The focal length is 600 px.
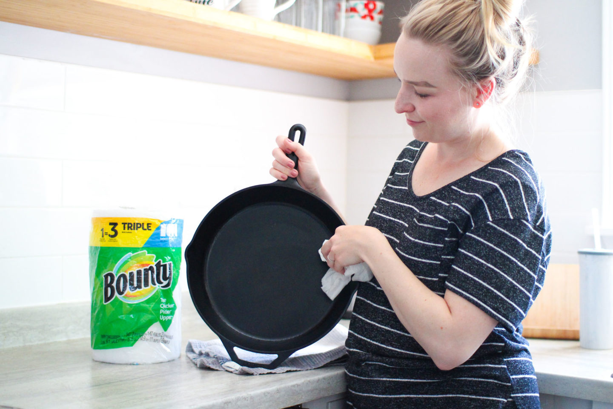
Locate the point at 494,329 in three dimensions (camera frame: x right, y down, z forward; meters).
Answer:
(0.30, 0.20, 0.95)

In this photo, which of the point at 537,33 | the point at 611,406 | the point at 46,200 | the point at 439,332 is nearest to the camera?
the point at 439,332

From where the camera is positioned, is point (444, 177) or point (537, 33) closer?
point (444, 177)

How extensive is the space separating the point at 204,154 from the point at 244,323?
0.61m

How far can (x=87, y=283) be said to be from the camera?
135cm

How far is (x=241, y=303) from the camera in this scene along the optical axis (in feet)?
3.59

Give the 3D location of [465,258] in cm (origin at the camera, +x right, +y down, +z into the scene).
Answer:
(24, 8, 89)

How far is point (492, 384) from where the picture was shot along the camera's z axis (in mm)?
941

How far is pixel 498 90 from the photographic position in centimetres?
96

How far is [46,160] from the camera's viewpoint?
1271mm

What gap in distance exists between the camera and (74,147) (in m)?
1.31

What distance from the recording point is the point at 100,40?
1.36 metres

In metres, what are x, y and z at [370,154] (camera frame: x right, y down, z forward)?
(0.21, -0.16, 1.95)

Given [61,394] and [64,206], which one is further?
[64,206]

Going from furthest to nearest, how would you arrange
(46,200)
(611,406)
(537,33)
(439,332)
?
1. (537,33)
2. (46,200)
3. (611,406)
4. (439,332)

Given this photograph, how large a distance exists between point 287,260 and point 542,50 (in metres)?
0.99

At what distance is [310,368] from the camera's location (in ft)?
3.49

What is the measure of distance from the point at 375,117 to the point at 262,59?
47 cm

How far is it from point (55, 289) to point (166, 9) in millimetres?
637

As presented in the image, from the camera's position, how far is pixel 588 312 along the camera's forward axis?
4.30 feet

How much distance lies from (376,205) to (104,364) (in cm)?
57

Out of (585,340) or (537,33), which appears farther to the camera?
(537,33)

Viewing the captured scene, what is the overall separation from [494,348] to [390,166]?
1014mm
